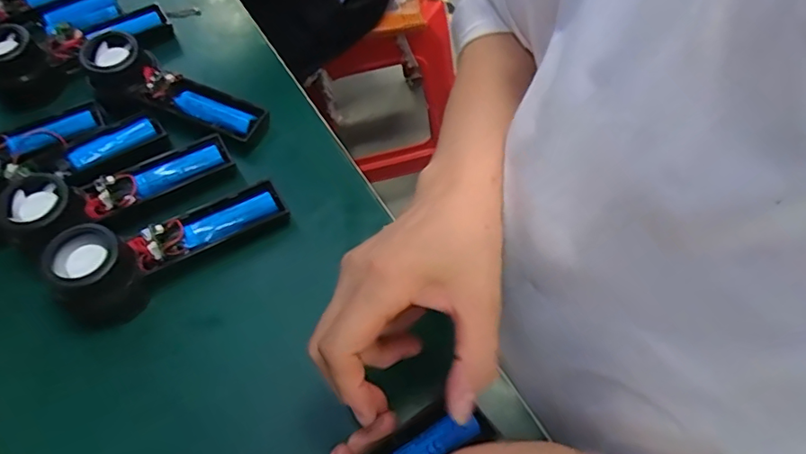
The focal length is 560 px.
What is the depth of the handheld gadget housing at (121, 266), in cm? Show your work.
Opposite edges: (41, 272), (288, 214)
Actual size ≈ 17.9 cm
Apparent size = √((288 - 41)² + (272 - 214)²) = 254 px
Depth = focal length × actual size / apparent size = 560 × 17.9 / 254 = 39.5 cm
